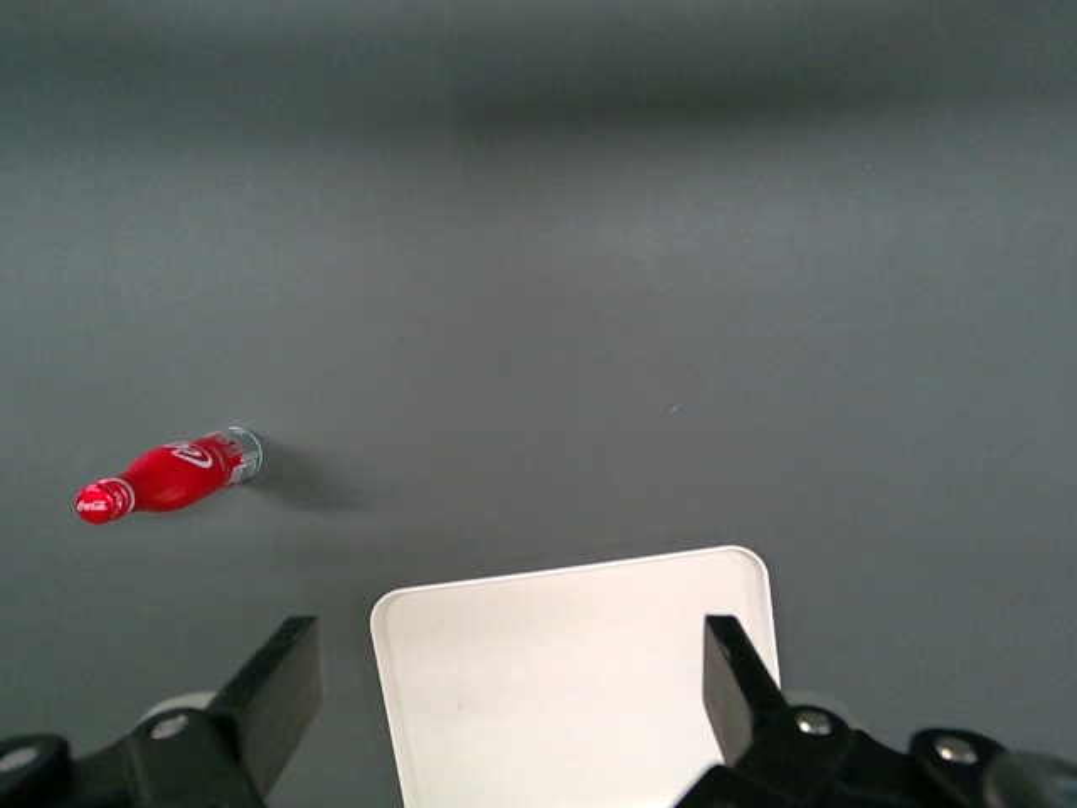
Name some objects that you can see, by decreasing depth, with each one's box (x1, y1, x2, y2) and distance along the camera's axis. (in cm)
- white tray: [372, 547, 777, 808], 62.0 cm
- red Coca-Cola bottle: [76, 426, 263, 525], 49.6 cm

